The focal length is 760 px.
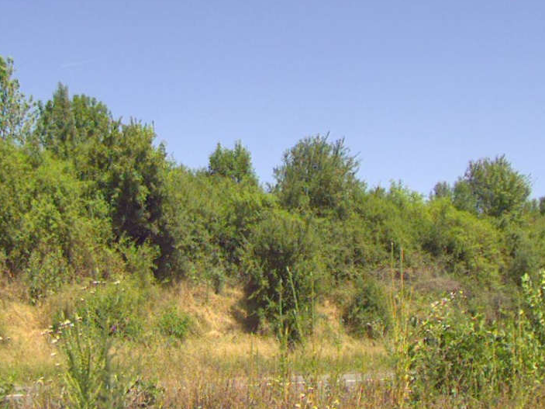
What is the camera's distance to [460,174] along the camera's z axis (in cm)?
5466

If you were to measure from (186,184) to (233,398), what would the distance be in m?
30.5

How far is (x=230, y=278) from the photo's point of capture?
110 ft

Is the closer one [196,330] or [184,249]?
[196,330]

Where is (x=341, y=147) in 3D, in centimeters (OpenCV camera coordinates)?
(343, -278, 4195)

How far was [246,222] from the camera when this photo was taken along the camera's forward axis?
33.7 meters

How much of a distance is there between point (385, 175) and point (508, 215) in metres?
7.76

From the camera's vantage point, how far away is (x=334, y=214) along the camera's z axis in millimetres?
38738

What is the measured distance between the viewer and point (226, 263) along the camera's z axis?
3407 cm

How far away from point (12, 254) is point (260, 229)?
9.63 m

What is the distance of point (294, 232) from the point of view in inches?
1234

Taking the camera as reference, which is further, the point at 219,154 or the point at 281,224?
the point at 219,154

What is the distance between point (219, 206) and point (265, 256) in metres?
4.43

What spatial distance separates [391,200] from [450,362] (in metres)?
38.9

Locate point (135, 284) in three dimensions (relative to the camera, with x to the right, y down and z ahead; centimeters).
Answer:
(-526, 290, 2888)

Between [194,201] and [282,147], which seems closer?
[194,201]

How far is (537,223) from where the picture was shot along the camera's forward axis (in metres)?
46.7

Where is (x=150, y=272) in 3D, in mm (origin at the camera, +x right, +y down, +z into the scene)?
(-5172, 2766, 32068)

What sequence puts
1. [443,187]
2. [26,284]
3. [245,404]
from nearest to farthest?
[245,404], [26,284], [443,187]

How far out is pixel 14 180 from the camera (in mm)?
27405

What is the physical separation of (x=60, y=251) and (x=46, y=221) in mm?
1227

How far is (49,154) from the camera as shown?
32913 millimetres

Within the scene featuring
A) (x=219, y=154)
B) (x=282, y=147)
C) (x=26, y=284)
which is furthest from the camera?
(x=219, y=154)
